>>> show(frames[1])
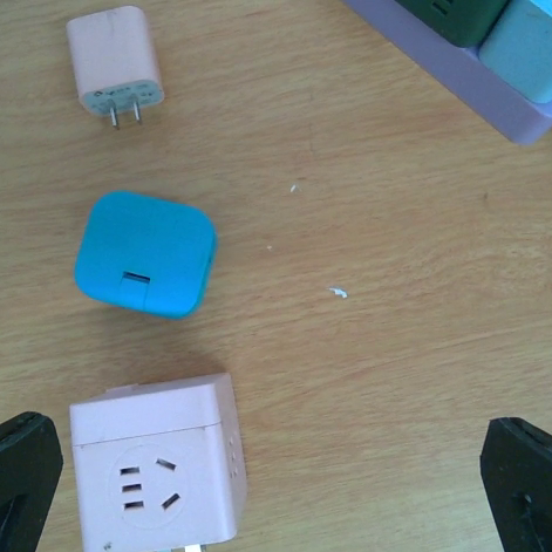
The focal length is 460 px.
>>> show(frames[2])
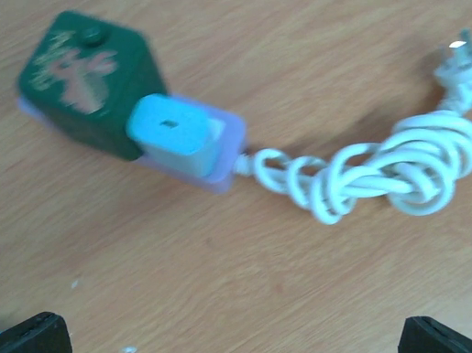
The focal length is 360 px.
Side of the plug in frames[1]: left.
